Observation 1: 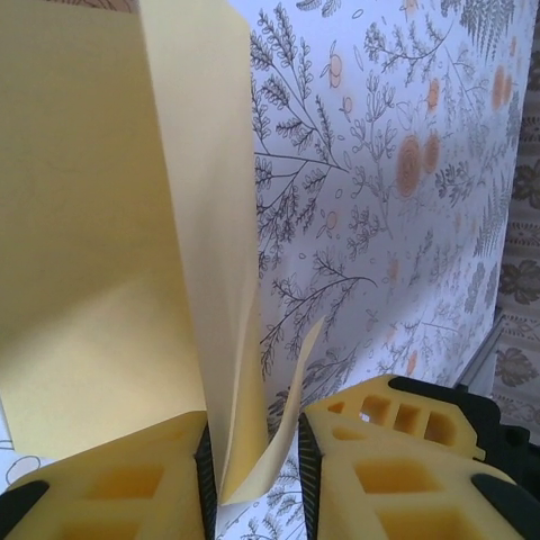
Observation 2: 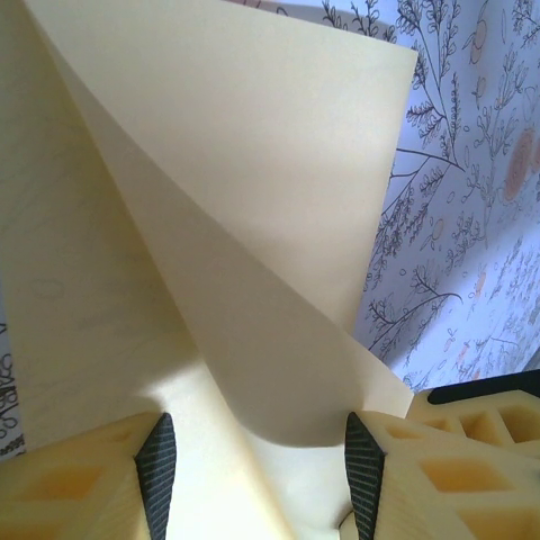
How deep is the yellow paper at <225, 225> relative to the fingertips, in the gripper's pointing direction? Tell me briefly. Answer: 1.5 centimetres ahead.
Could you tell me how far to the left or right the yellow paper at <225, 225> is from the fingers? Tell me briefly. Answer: Just about 0.7 centimetres to the left.
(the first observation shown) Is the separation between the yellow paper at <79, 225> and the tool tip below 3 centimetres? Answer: no
